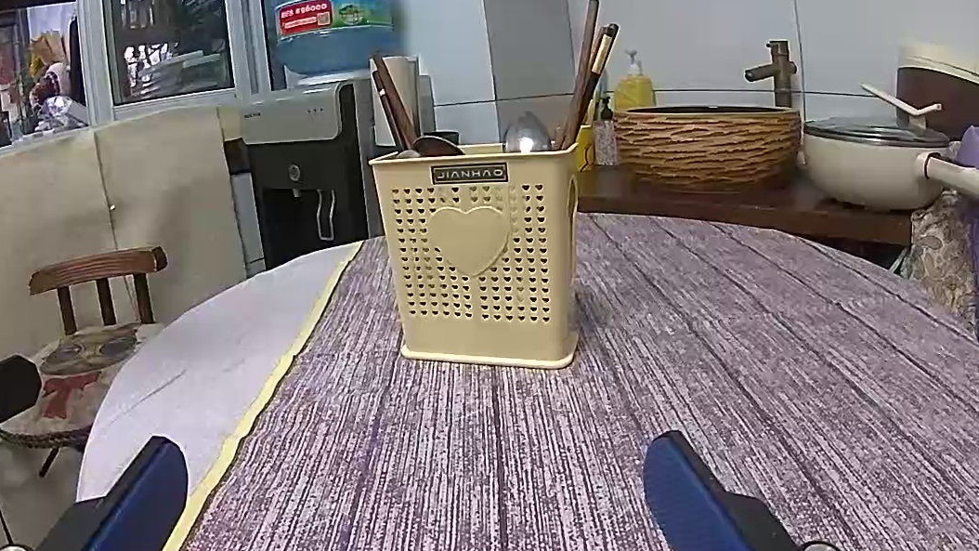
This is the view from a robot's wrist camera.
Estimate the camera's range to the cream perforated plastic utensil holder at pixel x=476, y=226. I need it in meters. About 0.384 meters.
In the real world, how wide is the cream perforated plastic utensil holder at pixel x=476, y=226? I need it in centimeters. Somewhere near 13.3 centimeters.
